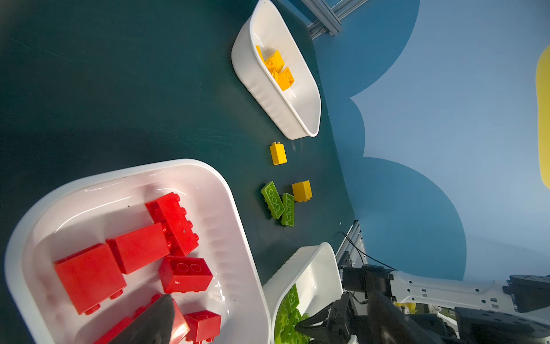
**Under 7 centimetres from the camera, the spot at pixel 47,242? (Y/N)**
N

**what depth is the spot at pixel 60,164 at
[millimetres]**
165

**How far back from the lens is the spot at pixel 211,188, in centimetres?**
22.4

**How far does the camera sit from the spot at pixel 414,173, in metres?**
0.677

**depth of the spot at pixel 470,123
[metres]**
0.575

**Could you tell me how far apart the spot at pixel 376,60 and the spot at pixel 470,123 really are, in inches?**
13.1

